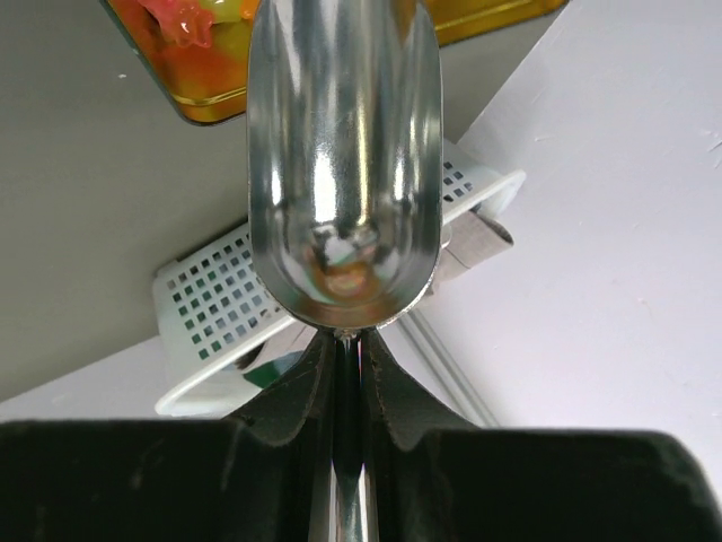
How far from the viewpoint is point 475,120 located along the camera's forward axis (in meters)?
0.496

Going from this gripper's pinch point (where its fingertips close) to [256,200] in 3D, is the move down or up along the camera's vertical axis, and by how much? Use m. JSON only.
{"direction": "up", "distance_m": 0.039}

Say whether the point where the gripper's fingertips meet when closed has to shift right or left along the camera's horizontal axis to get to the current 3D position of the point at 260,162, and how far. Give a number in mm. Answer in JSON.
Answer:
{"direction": "left", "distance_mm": 22}

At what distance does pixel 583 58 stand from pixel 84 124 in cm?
40.5

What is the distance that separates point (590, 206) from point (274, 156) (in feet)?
1.364

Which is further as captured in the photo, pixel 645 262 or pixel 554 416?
pixel 554 416

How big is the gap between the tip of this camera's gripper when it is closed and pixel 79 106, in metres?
0.164

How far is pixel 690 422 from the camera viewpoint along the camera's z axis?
44.3 cm

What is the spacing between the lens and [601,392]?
504 mm

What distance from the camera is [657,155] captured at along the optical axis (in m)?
0.383

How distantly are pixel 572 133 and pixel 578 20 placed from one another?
9.8 centimetres

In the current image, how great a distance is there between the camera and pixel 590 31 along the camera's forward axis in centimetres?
38.5

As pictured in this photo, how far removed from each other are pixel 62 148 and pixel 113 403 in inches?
13.84

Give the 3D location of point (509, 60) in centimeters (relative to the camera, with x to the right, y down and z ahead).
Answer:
(14.1, -20.4, 41.6)

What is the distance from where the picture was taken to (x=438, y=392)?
2.135ft

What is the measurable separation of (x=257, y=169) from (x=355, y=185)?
0.083ft

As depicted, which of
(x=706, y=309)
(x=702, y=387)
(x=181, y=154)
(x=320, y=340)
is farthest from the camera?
(x=702, y=387)

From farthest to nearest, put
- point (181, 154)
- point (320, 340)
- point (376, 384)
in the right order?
point (181, 154) → point (320, 340) → point (376, 384)

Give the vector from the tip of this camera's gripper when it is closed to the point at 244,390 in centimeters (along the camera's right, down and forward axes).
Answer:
(-13.3, 11.5, 36.8)

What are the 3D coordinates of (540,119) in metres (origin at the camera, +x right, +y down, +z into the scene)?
(0.182, -0.158, 0.445)

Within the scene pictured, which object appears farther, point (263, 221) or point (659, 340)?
point (659, 340)

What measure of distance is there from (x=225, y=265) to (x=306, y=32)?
271mm

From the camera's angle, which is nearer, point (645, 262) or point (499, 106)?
point (645, 262)

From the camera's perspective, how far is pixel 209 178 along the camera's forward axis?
11.84 inches

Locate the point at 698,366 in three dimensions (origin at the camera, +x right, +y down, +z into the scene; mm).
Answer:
(324, 88, 419)

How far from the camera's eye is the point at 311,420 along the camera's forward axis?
2.96 inches

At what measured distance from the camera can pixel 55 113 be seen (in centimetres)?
19.4
